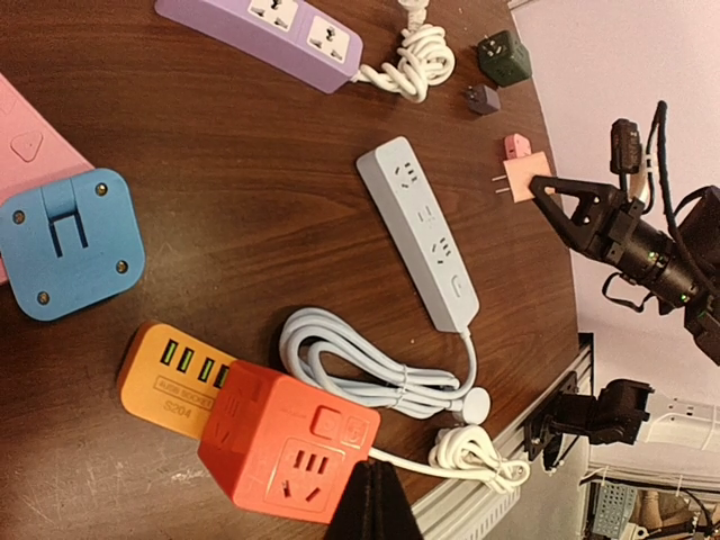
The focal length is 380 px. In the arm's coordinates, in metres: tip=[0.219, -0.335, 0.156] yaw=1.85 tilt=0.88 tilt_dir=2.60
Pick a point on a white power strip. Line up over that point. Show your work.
White power strip: pixel (390, 171)
Where the gripper would land: (272, 429)
Error right in the picture ≈ 0.121 m
Error up in the picture ≈ 0.159 m
Picture right, in the arm's axes = (cos(yaw), sin(yaw)) = (cos(1.85), sin(1.85)) = (-0.276, 0.961)
Picture up, in the arm's axes = (-sin(yaw), cos(yaw)) = (-0.961, -0.276)
Move = error right * picture right + error up * picture up = 0.121 * (-0.276, 0.961) + 0.159 * (-0.961, -0.276) = (-0.186, 0.072) m
New position = tip + move = (0.219, -0.335) + (-0.186, 0.072) = (0.033, -0.263) m
Length of the move = sqrt((-0.186)^2 + 0.072^2) = 0.199 m
Lined up before moving (within 0.02 m)? 0.199 >= 0.02, so no
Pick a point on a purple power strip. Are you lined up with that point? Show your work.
Purple power strip: pixel (288, 34)
Where the gripper would land: (272, 429)
Error right in the picture ≈ 0.021 m
Error up in the picture ≈ 0.239 m
Picture right, in the arm's axes = (cos(yaw), sin(yaw)) = (cos(1.85), sin(1.85)) = (-0.276, 0.961)
Picture up, in the arm's axes = (-sin(yaw), cos(yaw)) = (-0.961, -0.276)
Move = error right * picture right + error up * picture up = 0.021 * (-0.276, 0.961) + 0.239 * (-0.961, -0.276) = (-0.235, -0.046) m
New position = tip + move = (0.219, -0.335) + (-0.235, -0.046) = (-0.016, -0.381) m
Length of the move = sqrt((-0.235)^2 + (-0.046)^2) = 0.239 m
Lined up (within 0.02 m)? 0.239 >= 0.02, so no
